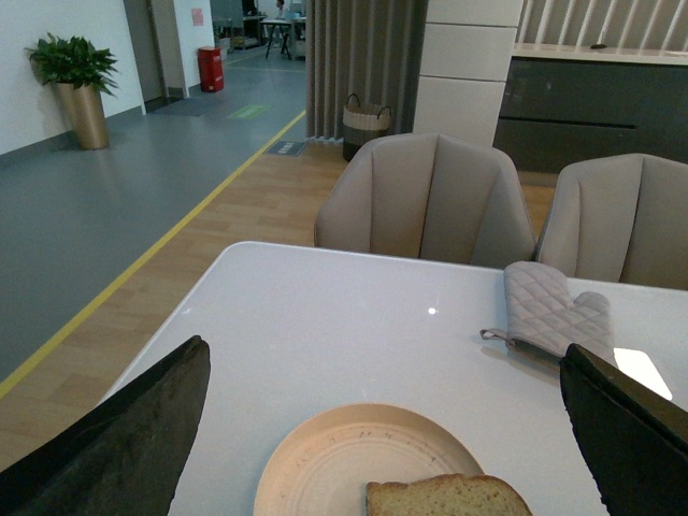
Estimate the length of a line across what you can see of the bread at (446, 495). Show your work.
Actual span ≈ 13.4 cm
Edges: (367, 495), (518, 495)
Apparent span = 518 − 367 = 151 px
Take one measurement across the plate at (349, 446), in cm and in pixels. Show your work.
Actual span ≈ 19.9 cm
Edges: (256, 495), (442, 428)
Apparent span = √((442 − 256)² + (495 − 428)²) = 198 px
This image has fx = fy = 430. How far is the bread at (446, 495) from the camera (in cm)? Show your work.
Distance = focal length × actual span ÷ apparent span = 430 × 13.4 ÷ 151 = 38.2 cm
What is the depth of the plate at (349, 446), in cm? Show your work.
Distance = focal length × actual span ÷ apparent span = 430 × 19.9 ÷ 198 = 43.2 cm
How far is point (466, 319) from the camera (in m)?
0.664
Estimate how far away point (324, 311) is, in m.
0.681
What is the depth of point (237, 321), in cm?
65.2
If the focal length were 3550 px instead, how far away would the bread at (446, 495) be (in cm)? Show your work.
Distance = focal length × actual span ÷ apparent span = 3550 × 13.4 ÷ 151 = 315.0 cm
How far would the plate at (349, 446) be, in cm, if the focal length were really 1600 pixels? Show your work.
Distance = focal length × actual span ÷ apparent span = 1600 × 19.9 ÷ 198 = 160.8 cm
